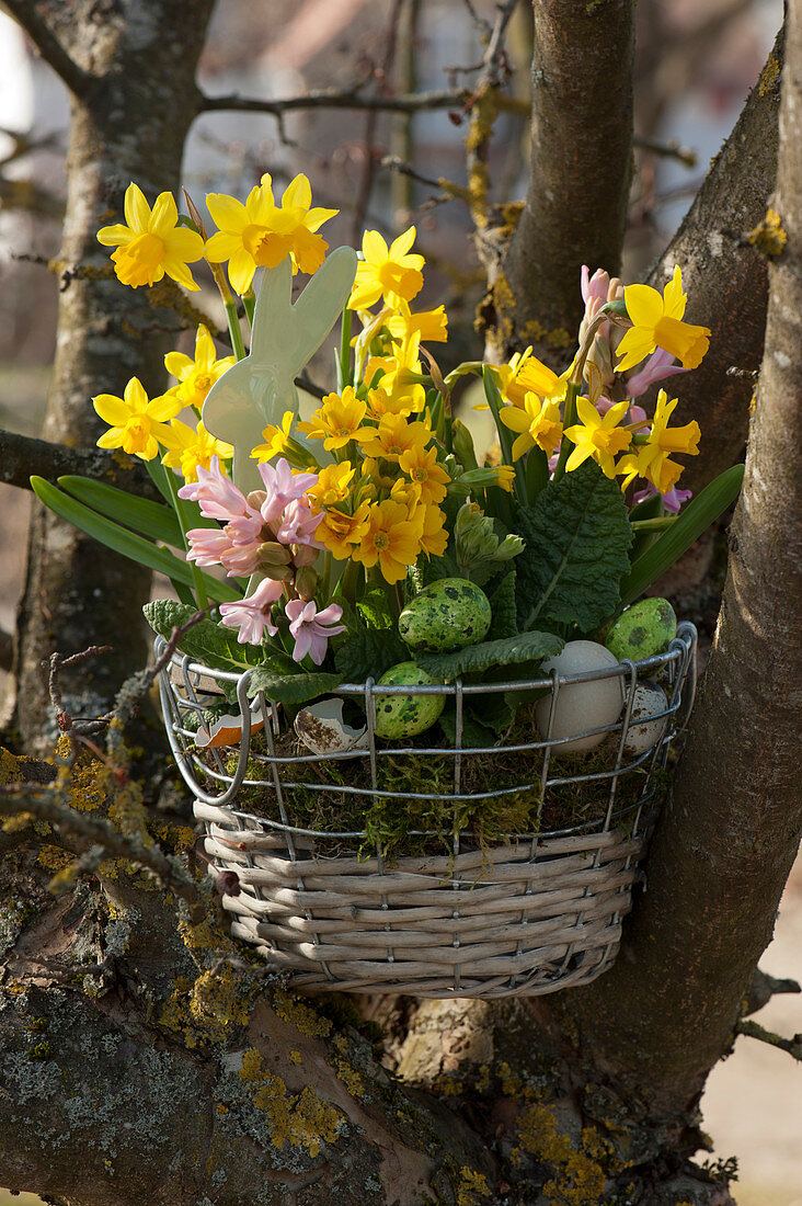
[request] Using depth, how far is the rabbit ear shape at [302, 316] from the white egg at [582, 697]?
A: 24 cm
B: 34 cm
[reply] A
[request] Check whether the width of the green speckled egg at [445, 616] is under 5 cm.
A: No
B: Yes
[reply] B
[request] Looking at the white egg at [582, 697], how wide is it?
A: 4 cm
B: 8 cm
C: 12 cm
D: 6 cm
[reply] A
